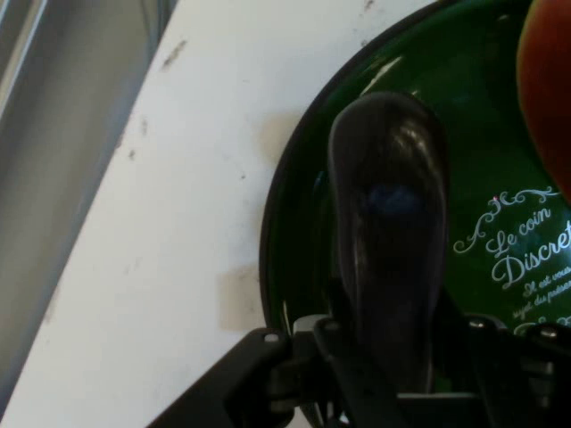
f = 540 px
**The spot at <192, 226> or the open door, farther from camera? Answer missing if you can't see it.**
missing

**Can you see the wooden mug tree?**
no

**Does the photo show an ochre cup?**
no

